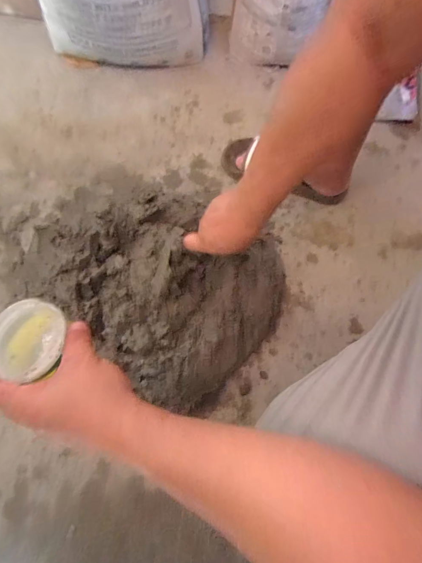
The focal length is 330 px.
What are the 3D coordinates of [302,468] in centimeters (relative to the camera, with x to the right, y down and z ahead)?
(6.2, 12.8, 21.9)

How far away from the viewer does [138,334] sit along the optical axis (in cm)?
54.5

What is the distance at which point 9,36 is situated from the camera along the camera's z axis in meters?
0.860

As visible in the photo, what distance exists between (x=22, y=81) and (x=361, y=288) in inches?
36.36

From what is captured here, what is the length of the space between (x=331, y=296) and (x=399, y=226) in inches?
8.44

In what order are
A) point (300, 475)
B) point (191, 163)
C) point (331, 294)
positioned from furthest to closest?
point (191, 163) → point (331, 294) → point (300, 475)

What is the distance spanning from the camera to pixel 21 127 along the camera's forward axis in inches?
29.01

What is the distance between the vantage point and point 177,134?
764 mm

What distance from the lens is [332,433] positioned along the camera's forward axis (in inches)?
10.59

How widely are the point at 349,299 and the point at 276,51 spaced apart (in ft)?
1.960

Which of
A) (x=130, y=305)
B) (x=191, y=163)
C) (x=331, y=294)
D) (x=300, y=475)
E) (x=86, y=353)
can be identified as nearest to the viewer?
(x=300, y=475)

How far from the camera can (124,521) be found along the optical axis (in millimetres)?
527

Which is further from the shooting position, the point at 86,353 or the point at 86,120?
the point at 86,120

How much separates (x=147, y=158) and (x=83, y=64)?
317 millimetres

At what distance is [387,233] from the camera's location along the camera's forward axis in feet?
2.231

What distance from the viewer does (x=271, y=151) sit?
0.380 m

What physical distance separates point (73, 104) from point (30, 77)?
16.2 cm

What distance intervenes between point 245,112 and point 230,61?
0.161 m

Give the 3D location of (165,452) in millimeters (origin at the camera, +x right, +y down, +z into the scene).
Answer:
(-33, 126, 236)

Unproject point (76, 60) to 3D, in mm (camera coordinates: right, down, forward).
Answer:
(-322, -530, 813)

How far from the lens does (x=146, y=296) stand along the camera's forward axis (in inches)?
22.70

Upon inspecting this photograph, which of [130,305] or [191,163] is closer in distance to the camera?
[130,305]

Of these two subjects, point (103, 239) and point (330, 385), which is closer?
point (330, 385)
